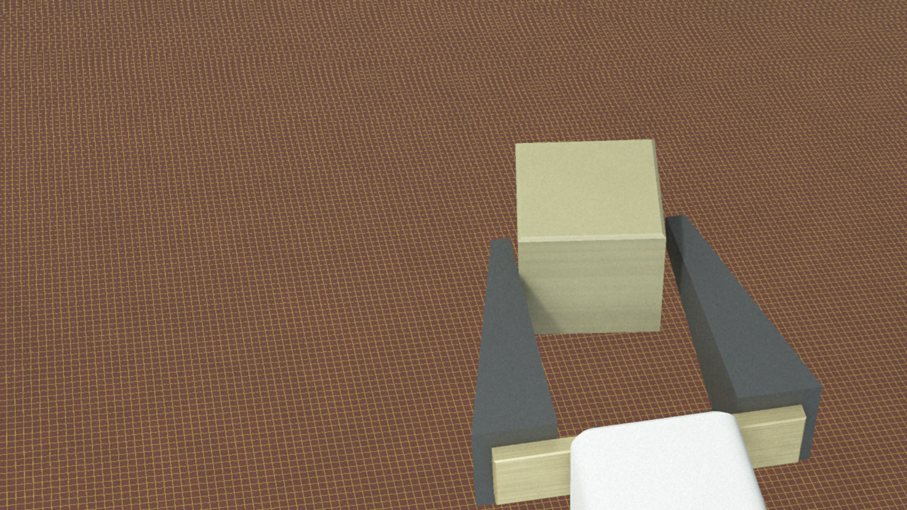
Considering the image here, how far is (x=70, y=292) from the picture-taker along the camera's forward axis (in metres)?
1.896

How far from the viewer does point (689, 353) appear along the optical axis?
6.216 ft

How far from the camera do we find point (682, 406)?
1.826 m

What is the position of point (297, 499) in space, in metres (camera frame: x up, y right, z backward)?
(-0.261, -0.166, -1.680)

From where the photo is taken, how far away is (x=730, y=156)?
2202 mm

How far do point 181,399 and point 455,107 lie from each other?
67.3 cm

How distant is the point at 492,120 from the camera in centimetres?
222.5

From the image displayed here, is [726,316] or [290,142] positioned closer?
[726,316]

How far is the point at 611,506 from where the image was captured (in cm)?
45.7

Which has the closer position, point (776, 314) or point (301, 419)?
point (301, 419)

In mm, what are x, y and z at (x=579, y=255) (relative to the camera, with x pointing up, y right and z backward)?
(0, 43, -538)

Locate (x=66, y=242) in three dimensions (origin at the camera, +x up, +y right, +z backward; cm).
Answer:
(1.5, -48.2, -196.4)

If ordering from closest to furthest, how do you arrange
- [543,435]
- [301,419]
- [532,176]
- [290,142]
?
1. [543,435]
2. [532,176]
3. [301,419]
4. [290,142]

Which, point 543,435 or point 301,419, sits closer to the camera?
point 543,435

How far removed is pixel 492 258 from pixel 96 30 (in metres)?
1.883

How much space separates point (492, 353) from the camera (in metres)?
0.513

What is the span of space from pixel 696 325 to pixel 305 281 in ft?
4.692

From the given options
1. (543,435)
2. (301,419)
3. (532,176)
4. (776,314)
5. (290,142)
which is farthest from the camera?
(290,142)

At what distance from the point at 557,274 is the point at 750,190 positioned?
1645mm

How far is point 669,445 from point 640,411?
1.359 meters

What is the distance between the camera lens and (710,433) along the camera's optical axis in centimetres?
47.3

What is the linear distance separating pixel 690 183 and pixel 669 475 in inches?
67.43

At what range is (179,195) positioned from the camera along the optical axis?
2.049 m
